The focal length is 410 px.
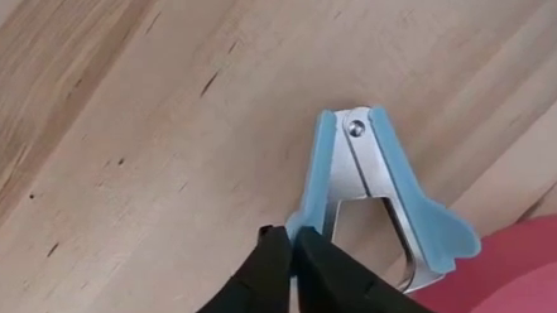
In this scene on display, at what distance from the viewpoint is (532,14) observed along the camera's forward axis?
0.399ft

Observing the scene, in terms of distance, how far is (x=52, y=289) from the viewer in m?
0.133

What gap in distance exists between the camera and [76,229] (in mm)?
129

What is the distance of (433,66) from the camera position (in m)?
0.123

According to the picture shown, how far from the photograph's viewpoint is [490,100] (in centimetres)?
12.6

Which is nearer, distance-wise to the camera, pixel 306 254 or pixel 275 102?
pixel 306 254

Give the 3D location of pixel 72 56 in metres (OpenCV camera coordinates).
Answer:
(-0.060, -0.029, 0.116)

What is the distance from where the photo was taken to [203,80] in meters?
0.120

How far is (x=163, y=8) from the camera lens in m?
0.115

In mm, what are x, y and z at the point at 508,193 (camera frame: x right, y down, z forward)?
(73, 12, 133)

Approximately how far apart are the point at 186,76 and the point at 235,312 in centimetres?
7.8

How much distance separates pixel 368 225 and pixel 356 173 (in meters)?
0.026

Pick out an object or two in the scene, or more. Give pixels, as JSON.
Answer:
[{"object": "blue staple remover", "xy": [380, 200]}]

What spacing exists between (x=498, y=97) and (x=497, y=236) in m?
0.045

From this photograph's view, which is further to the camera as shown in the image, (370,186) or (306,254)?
(370,186)

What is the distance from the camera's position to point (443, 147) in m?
0.129

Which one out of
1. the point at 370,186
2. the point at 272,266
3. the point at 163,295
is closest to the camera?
the point at 272,266

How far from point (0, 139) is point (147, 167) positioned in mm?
45
